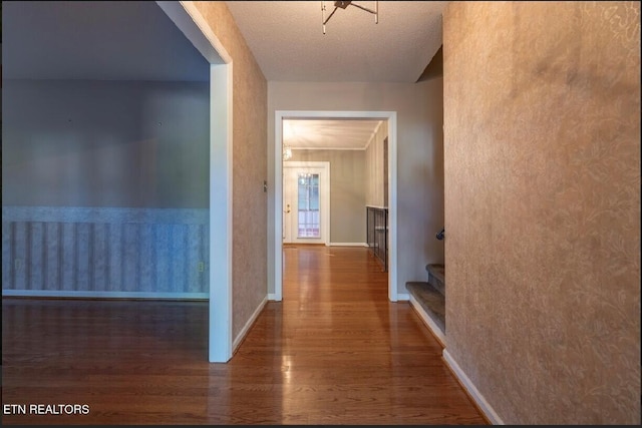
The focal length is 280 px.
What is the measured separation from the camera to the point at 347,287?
10.8 ft

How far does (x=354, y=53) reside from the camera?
2139mm

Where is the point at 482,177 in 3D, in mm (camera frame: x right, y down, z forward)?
(715, -160, 1223)

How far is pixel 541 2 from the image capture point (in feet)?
2.83

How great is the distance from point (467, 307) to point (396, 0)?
1638 millimetres

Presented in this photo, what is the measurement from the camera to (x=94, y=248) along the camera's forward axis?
284 cm

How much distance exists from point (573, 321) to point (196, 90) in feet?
10.7

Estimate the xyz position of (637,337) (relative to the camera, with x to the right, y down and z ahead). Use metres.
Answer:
(0.72, 0.28, 0.63)

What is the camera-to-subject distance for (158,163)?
2.85m

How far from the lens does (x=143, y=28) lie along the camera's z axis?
181 centimetres

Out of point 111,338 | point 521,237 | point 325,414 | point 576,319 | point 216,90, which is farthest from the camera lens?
point 111,338

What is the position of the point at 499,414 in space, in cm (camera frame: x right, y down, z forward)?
(73, 83, 113)

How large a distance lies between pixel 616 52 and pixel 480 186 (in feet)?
2.08

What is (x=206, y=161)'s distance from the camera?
2.84m

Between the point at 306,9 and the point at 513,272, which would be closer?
the point at 513,272

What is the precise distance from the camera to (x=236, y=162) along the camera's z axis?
6.06ft

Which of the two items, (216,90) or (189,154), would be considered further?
(189,154)

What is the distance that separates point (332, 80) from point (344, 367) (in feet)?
8.14

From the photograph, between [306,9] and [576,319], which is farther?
[306,9]

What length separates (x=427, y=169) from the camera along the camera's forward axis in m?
2.83

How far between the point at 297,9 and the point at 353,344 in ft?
6.72

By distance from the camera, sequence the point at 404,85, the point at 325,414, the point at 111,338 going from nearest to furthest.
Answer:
1. the point at 325,414
2. the point at 111,338
3. the point at 404,85

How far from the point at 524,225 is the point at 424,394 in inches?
39.5
